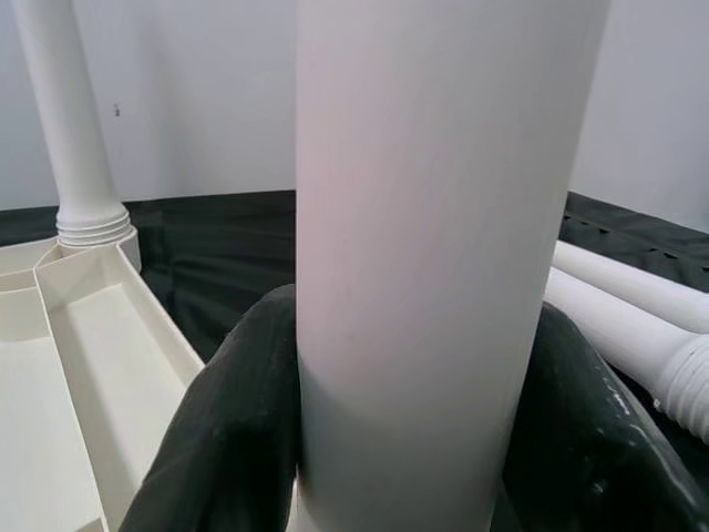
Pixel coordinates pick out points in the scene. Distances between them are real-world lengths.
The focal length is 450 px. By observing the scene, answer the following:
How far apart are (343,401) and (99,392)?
21.3 cm

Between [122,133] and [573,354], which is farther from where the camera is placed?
[122,133]

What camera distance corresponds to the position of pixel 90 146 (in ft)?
1.156

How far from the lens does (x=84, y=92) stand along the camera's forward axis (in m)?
0.343

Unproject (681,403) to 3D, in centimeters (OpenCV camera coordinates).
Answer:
(16.0, 7.1, 21.7)

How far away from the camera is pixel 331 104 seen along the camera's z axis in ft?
0.179

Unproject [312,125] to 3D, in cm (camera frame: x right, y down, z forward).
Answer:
(-0.5, -1.7, 5.7)

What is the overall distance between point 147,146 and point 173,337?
36.3 cm

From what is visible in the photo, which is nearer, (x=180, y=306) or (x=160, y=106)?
(x=180, y=306)

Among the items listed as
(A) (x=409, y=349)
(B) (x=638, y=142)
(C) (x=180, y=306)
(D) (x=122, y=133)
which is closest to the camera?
(A) (x=409, y=349)

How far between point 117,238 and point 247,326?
0.346 meters

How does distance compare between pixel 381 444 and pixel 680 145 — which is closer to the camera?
pixel 381 444

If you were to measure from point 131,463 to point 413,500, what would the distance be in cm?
17.2

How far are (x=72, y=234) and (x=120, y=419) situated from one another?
0.200 metres

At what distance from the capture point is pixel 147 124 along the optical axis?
506 millimetres

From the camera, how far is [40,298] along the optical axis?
29.8cm

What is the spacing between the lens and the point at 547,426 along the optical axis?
0.061 meters

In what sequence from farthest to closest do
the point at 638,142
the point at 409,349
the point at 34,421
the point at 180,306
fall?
the point at 638,142 > the point at 180,306 > the point at 34,421 > the point at 409,349

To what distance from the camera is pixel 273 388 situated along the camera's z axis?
6.0cm

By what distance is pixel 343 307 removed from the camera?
0.057m

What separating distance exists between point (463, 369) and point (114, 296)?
31.2cm

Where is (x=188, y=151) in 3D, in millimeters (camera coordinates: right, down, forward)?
(-200, -130, 535)

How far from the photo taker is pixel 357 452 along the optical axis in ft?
0.204
